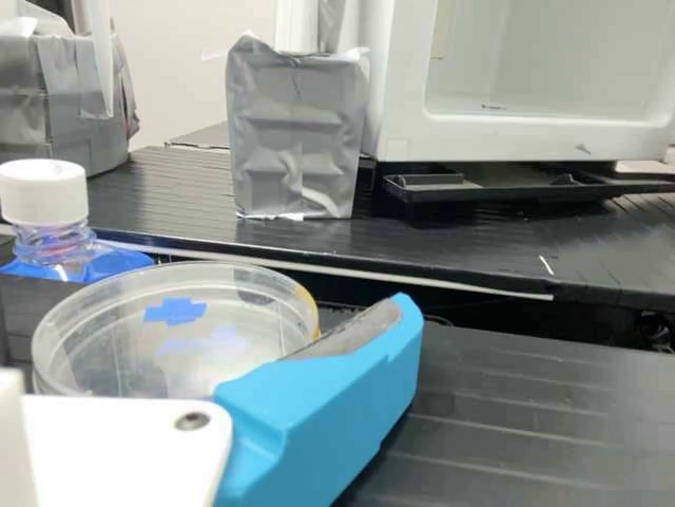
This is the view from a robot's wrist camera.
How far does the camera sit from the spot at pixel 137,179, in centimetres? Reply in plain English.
Estimated at 41.9 cm.
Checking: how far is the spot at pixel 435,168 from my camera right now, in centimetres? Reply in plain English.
Roughly 38.5 cm.
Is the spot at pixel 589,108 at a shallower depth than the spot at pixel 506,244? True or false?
False.
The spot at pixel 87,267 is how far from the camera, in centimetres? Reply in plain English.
Roughly 25.1 cm.
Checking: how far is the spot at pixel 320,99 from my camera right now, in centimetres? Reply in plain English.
The camera is 31.1 cm from the spot at pixel 320,99.
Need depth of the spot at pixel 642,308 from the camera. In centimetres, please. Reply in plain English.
Close to 25.7 cm.
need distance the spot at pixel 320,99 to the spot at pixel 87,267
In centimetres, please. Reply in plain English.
Best guess: 17.7 cm.
